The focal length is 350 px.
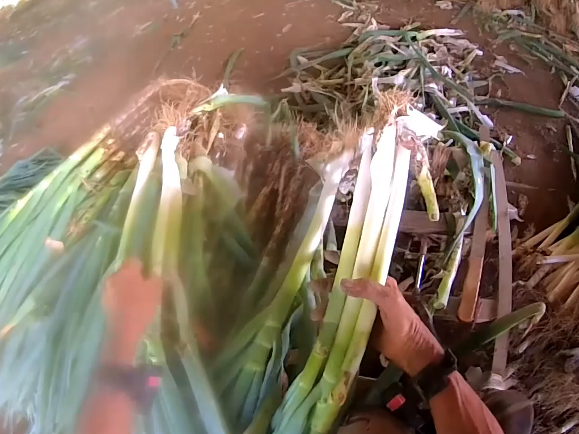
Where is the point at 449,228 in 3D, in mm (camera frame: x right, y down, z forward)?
(328, 24, 653)

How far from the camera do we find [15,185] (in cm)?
129.6

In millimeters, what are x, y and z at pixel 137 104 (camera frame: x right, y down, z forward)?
(-338, -261, 714)

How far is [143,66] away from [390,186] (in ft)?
5.788

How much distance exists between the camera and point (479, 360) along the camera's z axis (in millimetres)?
728

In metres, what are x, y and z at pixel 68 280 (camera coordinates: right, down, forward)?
(-0.389, 0.120, 0.530)

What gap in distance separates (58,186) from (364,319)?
0.590 m

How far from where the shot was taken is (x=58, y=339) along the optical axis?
49.1 cm

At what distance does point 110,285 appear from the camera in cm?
39.5

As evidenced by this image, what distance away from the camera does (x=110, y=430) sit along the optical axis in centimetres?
27.9

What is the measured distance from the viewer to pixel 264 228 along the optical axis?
2.237 feet

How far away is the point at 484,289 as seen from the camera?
0.800 m

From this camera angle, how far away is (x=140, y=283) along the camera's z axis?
43.0 cm

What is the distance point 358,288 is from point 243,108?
51.1cm

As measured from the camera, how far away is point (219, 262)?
25.29 inches

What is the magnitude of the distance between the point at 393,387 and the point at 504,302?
30.6 centimetres
